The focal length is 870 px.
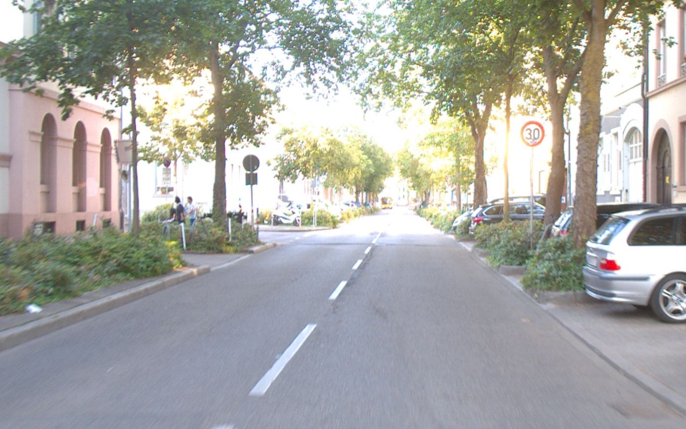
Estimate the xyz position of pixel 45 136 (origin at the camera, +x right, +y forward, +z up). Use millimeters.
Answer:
(-9602, 28993, 2405)

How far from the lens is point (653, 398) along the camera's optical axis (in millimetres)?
7318

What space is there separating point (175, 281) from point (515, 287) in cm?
663

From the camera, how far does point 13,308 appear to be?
1154 cm

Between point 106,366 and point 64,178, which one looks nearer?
point 106,366

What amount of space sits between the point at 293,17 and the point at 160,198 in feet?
90.7

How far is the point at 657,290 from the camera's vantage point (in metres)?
10.9

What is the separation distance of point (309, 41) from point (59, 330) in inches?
704

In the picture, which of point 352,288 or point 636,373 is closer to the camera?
point 636,373

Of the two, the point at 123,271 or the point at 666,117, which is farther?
the point at 666,117

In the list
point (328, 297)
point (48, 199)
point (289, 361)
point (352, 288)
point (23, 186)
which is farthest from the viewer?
point (48, 199)

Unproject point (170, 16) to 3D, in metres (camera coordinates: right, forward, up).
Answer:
(-3.22, 16.55, 3.55)

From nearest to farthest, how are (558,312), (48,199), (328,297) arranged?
(558,312) < (328,297) < (48,199)

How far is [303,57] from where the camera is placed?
29.9m

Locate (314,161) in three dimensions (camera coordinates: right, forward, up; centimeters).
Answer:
(-178, 5479, 317)

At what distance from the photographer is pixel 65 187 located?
97.7 feet

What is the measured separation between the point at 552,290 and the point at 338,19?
16093 mm

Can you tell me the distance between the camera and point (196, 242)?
25.7 m

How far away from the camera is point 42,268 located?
13309 millimetres

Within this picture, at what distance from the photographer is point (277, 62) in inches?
1252

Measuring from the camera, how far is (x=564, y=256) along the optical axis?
45.5ft

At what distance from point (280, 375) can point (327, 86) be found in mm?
23179

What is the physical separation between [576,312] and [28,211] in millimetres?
19474
